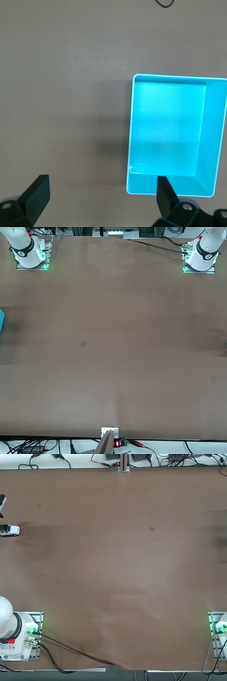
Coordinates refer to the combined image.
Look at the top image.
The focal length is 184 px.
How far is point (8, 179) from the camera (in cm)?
59.1
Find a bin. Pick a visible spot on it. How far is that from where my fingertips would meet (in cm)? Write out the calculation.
Where the fingertips would meet: at (105, 180), depth ≈ 16.4 cm
Bin: at (214, 137), depth ≈ 49.5 cm
Ahead = object depth - fingertip depth = 49.5 - 16.4 = 33.1 cm
Right of the fingertips ≈ 27.7 cm
Down from the fingertips ≈ 0.5 cm
Distance = √(ahead² + right² + down²) = √(33.1² + 27.7² + 0.5²) = 43.2 cm
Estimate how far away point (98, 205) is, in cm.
60.1
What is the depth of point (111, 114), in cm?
55.8
